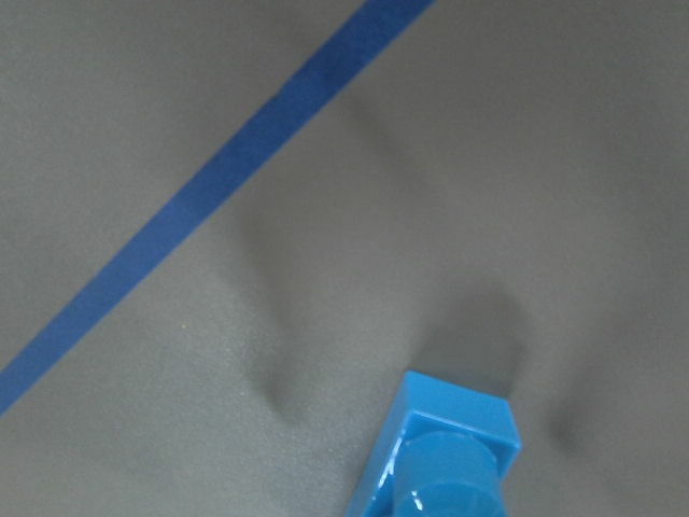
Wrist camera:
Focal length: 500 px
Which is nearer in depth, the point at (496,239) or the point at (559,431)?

the point at (496,239)

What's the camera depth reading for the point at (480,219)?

12.8 cm

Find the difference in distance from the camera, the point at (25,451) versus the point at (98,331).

2.4 cm

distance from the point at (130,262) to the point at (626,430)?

15.4 cm

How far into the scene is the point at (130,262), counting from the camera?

14.3 cm

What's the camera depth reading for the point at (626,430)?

15.0 cm

